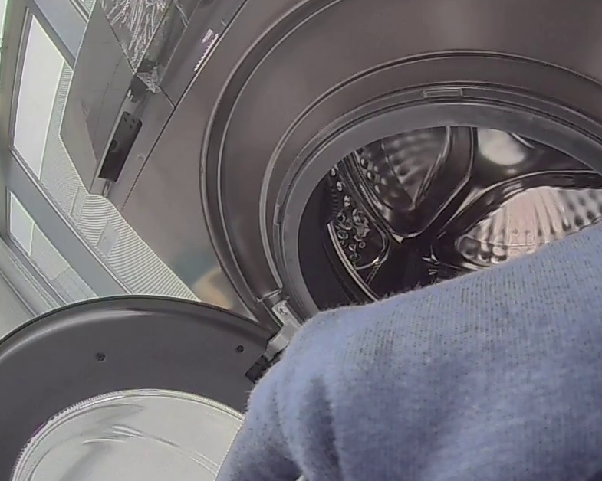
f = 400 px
Query: Depth reading at pixel (468,74), in m? Digits only.
Result: 0.18
Query: Of pixel (90,99) and pixel (22,247), which one is farther from the camera?
Result: pixel (22,247)
Query: From where the camera sits, does pixel (125,262) lie nearer than pixel (34,243)? Answer yes or no.
Result: yes
Query: What depth would a depth sensor at the camera report for pixel (170,340), in m? Digits only.
Result: 0.37
